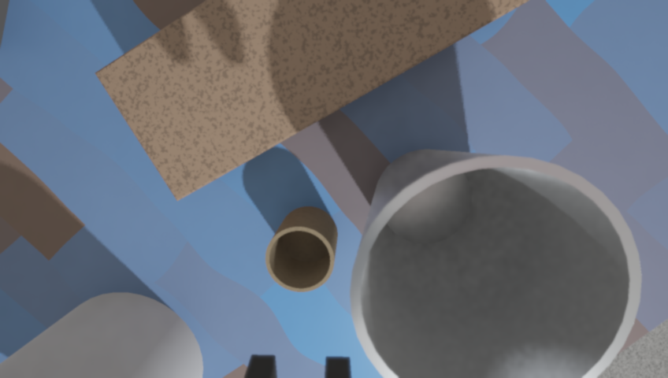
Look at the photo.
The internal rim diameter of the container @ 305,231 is 2.9cm.
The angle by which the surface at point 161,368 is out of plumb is 0°.
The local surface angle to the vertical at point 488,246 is 6°.
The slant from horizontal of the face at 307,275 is 90°.
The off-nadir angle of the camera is 13°.
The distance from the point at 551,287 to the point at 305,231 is 10.1cm.
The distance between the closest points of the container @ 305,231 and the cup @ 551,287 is 1.9cm.
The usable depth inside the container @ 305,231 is 3.2cm.
